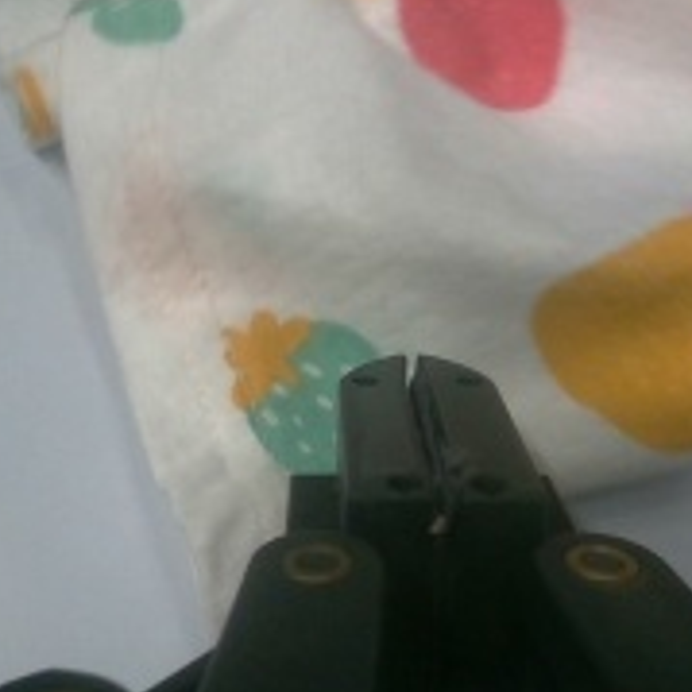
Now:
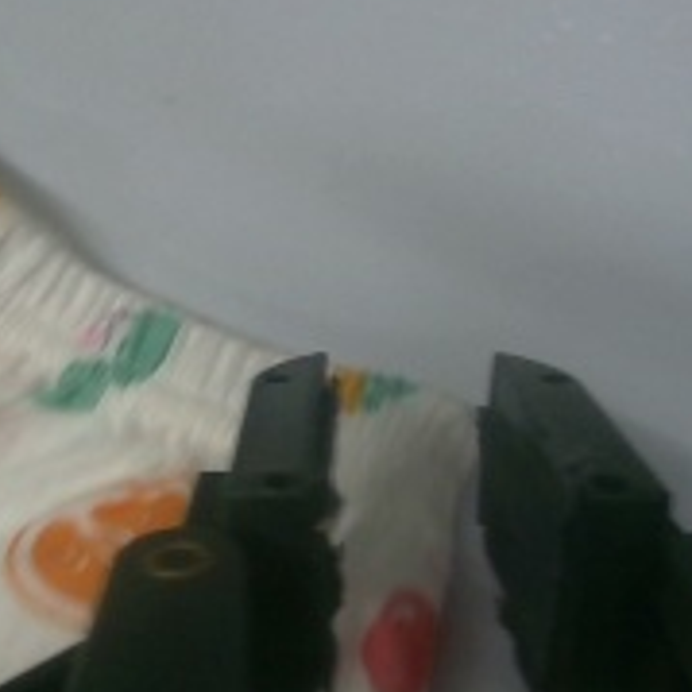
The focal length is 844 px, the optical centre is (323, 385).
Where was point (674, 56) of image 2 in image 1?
out of view
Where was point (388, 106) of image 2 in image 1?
out of view
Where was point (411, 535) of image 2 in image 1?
out of view
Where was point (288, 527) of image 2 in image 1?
on the gripper
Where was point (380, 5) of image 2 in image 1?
out of view
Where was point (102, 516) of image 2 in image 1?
out of view
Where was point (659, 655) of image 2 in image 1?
on the gripper
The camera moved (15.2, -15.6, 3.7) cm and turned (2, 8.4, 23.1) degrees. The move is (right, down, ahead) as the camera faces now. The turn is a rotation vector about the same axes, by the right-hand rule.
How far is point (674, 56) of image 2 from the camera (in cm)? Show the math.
Same point in image 1: out of view, so can't triangulate
Depth by eye ~ 15.6 cm
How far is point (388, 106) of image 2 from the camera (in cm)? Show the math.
Same point in image 1: out of view, so can't triangulate
Depth by eye ~ 16.1 cm
